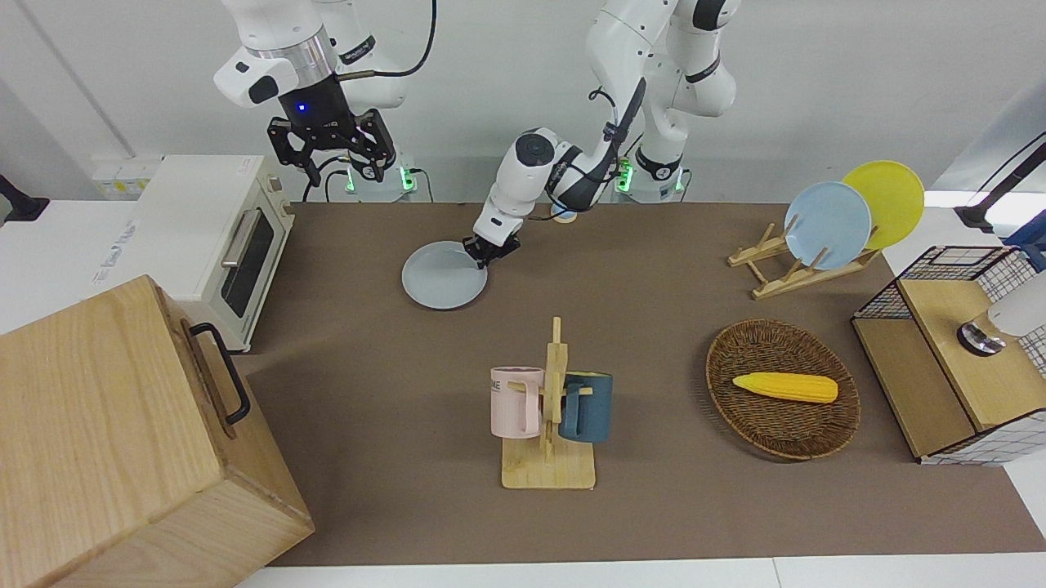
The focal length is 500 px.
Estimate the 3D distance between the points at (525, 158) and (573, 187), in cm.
12.2
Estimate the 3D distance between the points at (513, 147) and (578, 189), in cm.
14.5
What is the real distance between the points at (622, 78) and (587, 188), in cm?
19.0
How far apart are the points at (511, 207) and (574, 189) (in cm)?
12.1
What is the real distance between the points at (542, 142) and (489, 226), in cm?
17.9
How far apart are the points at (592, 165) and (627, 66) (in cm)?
17.1
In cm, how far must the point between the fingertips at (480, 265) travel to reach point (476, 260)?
2.4
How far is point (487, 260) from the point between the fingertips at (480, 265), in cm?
3.3
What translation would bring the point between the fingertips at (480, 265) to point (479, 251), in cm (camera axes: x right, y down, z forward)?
0.0, -2.6, -4.8
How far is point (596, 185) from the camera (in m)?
0.916
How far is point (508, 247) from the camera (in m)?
1.087
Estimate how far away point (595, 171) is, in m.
0.908
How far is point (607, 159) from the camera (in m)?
0.903
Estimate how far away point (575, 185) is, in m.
0.913
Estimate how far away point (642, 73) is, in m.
0.861
